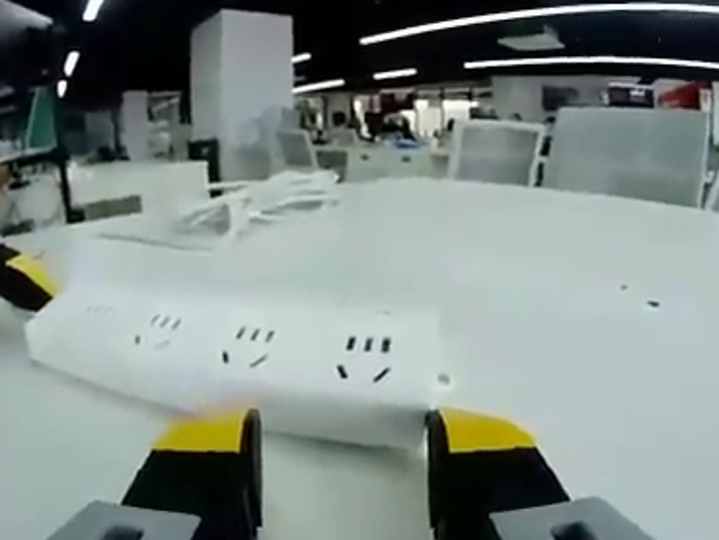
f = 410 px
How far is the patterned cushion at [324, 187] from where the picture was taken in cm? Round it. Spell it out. not found
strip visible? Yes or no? yes
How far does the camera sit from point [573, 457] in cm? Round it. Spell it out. twelve centimetres
